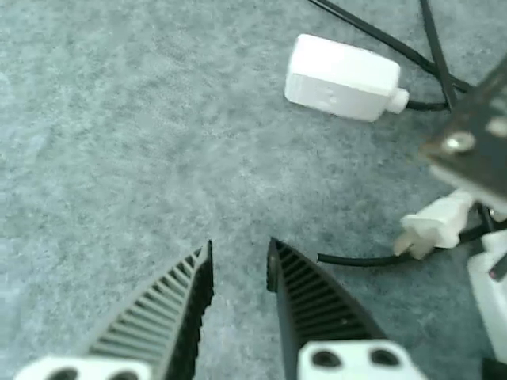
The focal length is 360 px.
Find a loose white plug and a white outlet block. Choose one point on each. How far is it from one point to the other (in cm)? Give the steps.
Loose white plug: pixel (435, 229), depth ≈ 13.8 cm
White outlet block: pixel (342, 77), depth ≈ 14.7 cm
Gap in the image plane ≈ 6.9 cm
Depth gap = 14.7 - 13.8 = 0.9 cm
Total distance = √(gap in the image plane² + depth gap²) = √(6.9² + 0.9²) = 7.0 cm
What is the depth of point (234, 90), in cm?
17.2
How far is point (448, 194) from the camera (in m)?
0.157
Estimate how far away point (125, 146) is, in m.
0.168
